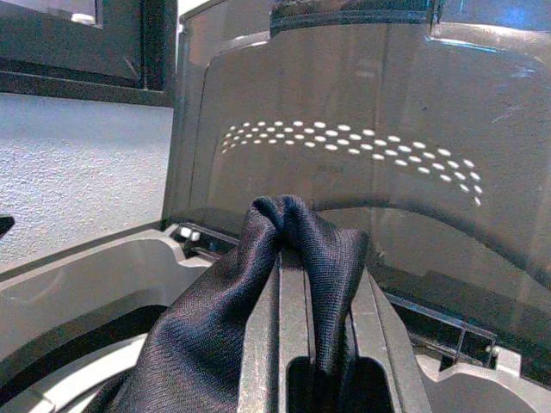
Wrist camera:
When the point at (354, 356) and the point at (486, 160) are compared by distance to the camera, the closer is the point at (354, 356).
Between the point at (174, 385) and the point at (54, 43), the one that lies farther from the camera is the point at (54, 43).
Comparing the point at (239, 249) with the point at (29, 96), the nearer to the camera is the point at (239, 249).
